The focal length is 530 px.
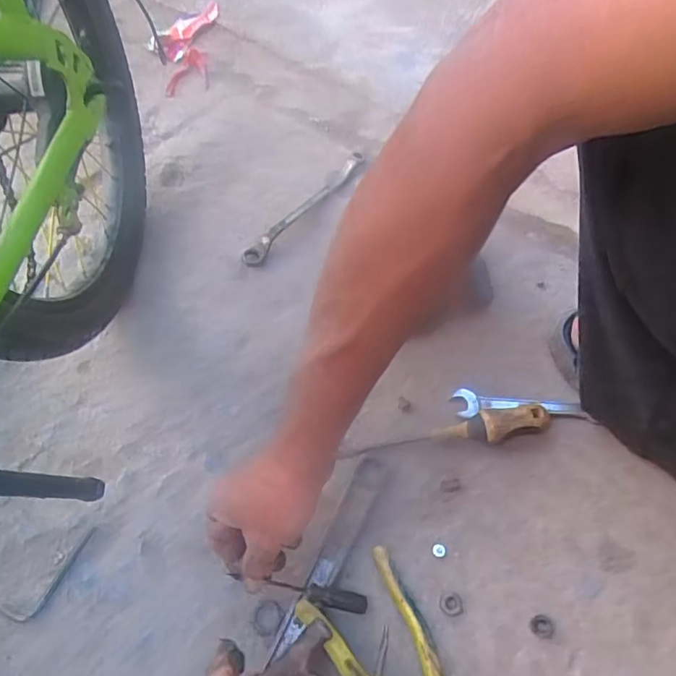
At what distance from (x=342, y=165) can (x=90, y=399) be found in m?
0.445

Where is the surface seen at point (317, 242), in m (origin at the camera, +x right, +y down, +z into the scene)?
(-0.026, -0.117, 0.659)

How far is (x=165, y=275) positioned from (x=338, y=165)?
286mm

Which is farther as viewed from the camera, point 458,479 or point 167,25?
point 167,25

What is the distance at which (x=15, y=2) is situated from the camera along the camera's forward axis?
339 mm

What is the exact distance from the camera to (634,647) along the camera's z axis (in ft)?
1.518

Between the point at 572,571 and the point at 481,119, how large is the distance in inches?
16.57

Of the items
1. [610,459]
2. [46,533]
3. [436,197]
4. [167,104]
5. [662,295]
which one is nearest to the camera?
[436,197]

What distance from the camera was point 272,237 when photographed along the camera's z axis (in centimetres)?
64.8

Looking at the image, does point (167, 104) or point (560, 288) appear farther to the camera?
point (167, 104)

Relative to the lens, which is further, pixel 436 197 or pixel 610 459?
pixel 610 459

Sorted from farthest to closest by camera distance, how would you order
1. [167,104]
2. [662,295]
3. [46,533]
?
1. [167,104]
2. [46,533]
3. [662,295]

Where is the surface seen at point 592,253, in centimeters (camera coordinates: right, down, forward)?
(17.6, -5.9, 38.2)

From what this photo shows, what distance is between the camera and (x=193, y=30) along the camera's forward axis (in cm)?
82.5

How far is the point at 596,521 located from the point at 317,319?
361 mm

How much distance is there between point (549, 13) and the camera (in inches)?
8.80

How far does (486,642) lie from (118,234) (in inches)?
21.59

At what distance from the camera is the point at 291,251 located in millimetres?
649

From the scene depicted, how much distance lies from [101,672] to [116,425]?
0.718 feet

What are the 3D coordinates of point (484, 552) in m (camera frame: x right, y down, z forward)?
(0.133, 0.198, 0.498)

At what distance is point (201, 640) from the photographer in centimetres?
45.1

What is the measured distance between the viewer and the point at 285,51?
2.679ft

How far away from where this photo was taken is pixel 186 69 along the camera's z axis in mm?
800
